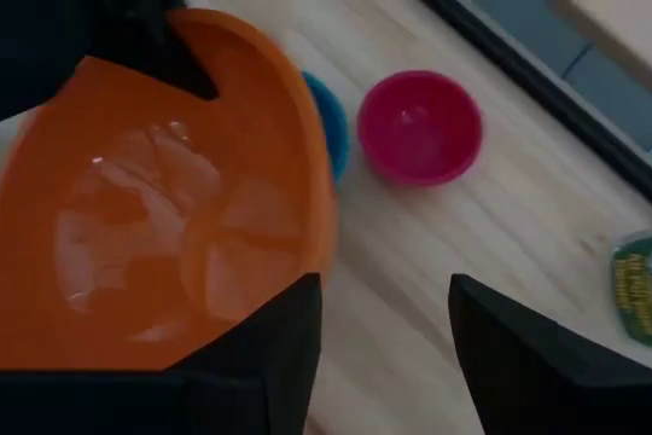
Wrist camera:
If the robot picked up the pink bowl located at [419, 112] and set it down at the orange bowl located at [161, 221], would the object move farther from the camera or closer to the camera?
closer

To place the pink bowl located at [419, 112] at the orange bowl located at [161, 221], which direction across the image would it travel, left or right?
left

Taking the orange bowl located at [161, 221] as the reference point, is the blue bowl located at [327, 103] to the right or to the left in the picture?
right

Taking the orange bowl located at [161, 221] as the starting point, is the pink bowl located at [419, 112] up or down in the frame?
up

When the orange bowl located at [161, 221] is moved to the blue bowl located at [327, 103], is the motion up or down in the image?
up

